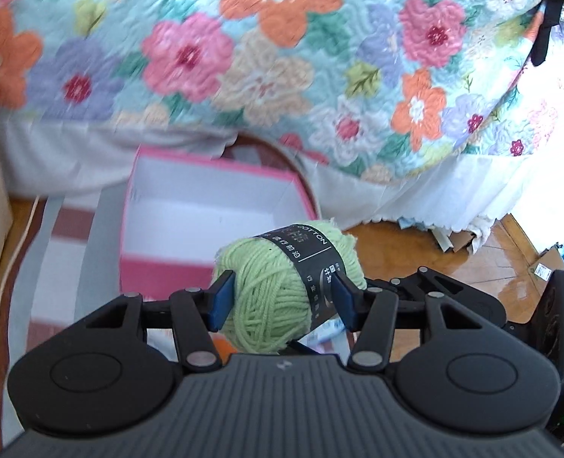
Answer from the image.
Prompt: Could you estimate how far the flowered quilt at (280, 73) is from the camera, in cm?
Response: Looking through the camera, the flowered quilt at (280, 73) is about 37.5cm away.

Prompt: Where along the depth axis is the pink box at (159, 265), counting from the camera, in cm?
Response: From the viewpoint of this photo, the pink box at (159, 265) is 28.5cm away.

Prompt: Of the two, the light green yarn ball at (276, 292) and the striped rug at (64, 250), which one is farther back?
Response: Between the light green yarn ball at (276, 292) and the striped rug at (64, 250), the object deeper in the scene is the striped rug.

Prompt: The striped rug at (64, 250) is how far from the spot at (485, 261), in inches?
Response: The direct distance between the spot at (485, 261) and the striped rug at (64, 250) works out to 55.7in.

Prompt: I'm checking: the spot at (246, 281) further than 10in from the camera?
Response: no

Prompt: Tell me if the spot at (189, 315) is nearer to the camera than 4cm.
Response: no

